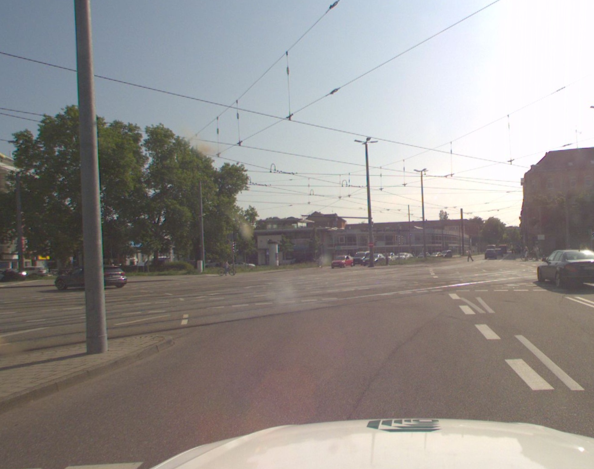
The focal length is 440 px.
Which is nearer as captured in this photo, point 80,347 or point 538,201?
point 80,347

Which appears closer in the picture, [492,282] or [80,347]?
[80,347]

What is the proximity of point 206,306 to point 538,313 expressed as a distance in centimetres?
1006

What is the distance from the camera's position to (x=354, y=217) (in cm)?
4840

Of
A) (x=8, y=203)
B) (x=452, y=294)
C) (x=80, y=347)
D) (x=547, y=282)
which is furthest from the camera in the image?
(x=8, y=203)

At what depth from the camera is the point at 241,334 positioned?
891 centimetres

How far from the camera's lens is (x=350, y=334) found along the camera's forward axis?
8348 mm

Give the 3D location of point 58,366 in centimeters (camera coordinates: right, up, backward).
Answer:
(-301, -174, -660)

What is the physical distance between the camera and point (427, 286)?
1751 cm

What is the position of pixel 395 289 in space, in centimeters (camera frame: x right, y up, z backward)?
(396, -217, -1695)

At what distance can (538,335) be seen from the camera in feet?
23.7

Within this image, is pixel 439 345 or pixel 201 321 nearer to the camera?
pixel 439 345

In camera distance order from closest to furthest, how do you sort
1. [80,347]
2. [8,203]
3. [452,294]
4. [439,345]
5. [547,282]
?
[439,345] → [80,347] → [452,294] → [547,282] → [8,203]

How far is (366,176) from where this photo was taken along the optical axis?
1880 inches

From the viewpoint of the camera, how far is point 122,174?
177 ft

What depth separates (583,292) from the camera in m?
13.1

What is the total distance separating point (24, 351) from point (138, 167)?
51.7 m

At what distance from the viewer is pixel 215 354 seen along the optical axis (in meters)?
7.36

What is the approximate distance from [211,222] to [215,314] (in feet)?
188

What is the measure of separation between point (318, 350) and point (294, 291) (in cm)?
1168

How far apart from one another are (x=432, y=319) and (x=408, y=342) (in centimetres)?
246

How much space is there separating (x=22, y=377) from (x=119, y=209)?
5432cm

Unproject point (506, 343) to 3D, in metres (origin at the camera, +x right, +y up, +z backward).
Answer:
(3.48, -1.80, -6.65)
